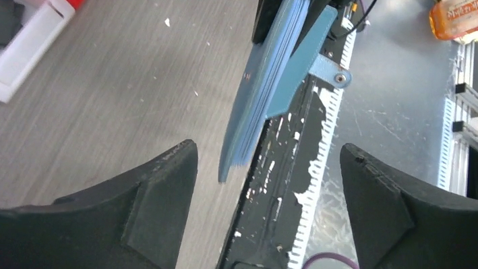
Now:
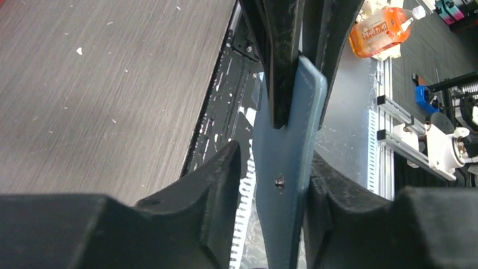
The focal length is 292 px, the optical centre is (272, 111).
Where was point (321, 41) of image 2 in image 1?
moved
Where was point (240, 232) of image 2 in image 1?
[308, 213]
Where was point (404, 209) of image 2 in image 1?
on the gripper
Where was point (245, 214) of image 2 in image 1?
[314, 196]
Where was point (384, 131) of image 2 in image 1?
[462, 122]
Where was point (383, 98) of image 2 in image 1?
[463, 86]
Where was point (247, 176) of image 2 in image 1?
[317, 158]
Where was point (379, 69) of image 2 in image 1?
[459, 54]
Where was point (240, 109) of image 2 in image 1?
[314, 89]
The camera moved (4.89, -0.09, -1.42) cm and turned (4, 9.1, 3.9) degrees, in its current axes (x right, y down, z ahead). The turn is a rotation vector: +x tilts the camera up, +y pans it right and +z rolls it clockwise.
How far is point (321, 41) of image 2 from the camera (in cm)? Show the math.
In image 1: it moved, so can't triangulate
Depth by eye ~ 10.3 cm
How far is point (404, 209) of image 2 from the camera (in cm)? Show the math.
In image 1: it moves with the camera, so can't triangulate
Depth by eye ~ 3.7 cm
